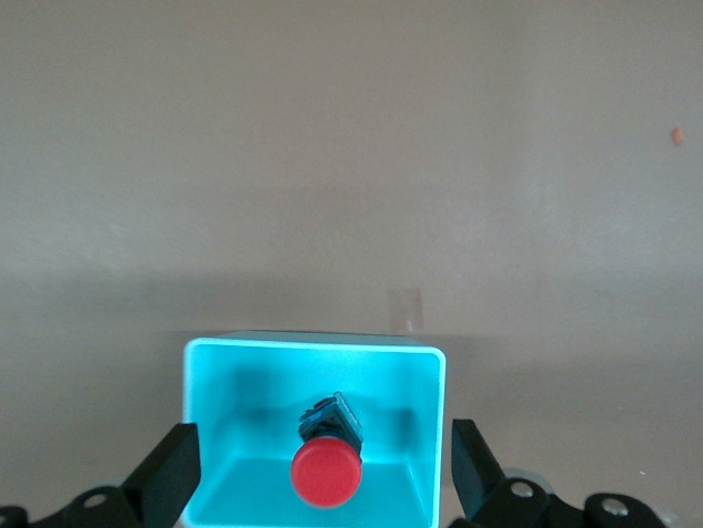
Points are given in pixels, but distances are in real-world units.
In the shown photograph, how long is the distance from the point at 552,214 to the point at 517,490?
239 millimetres

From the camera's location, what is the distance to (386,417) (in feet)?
1.018

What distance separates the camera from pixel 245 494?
275 mm

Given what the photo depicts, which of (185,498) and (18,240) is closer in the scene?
(185,498)

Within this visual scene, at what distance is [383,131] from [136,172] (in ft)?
0.573

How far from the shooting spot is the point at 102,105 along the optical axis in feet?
0.978

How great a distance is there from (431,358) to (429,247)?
0.276 feet

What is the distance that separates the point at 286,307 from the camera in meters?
0.304

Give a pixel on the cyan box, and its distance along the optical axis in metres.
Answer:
[218, 407], 0.284 metres

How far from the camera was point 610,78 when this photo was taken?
0.296 metres

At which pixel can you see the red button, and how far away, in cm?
[325, 470], 23.3 cm

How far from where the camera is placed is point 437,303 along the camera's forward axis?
0.303 metres

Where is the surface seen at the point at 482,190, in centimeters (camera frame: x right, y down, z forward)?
(9.2, -5.1, 30.0)

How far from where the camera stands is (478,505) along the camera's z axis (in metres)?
0.114

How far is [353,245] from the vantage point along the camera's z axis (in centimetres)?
30.2

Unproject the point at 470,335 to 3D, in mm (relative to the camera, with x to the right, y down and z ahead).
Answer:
(85, 51, 304)

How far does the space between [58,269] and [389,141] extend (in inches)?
9.89
